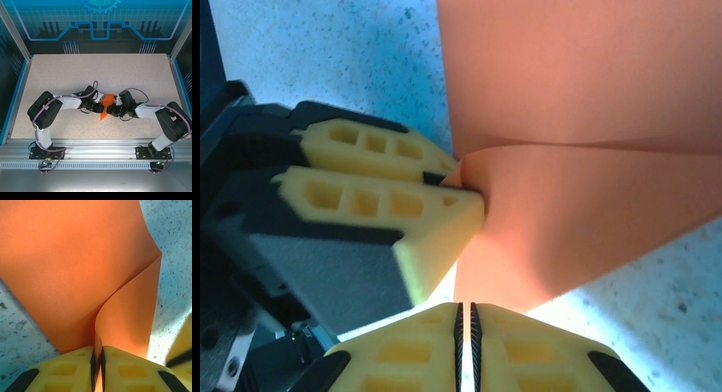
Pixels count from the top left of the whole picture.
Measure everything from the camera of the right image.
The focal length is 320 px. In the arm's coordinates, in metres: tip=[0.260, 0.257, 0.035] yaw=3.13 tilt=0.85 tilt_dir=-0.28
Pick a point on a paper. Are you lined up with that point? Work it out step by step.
Paper: pixel (582, 122)
Where the gripper would land if it went straight down: (527, 283)
Error right in the picture ~ 0.016 m
Error up in the picture ~ 0.055 m
Picture right, in the arm's axes = (cos(yaw), sin(yaw)) = (cos(3.13), sin(3.13)) = (-1.000, 0.012)
Picture up, in the arm's axes = (-sin(yaw), cos(yaw)) = (-0.012, -1.000)
Move = error right * picture right + error up * picture up = 0.016 * (-1.000, 0.012) + 0.055 * (-0.012, -1.000) = (-0.017, -0.055) m
Goal = tip + move = (0.260, 0.257) + (-0.017, -0.055) = (0.243, 0.202) m
Length of the move = sqrt((-0.017)**2 + (-0.055)**2) = 0.058 m
Lined up (within 0.02 m)? 0.058 >= 0.02, so no
